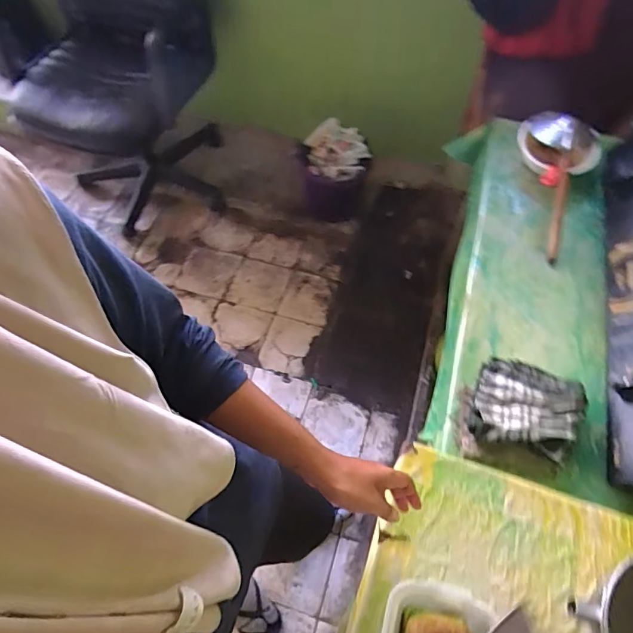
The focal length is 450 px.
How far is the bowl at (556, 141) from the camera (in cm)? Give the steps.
Endpoints: (517, 143), (601, 144)
Physical size: about 17.5 cm
Apparent size = sqrt((601 - 517)^2 + (144 - 143)^2) = 84 px
Distance from the camera = focal length * physical size / apparent size = 450 * 17.5 / 84 = 93.8 cm
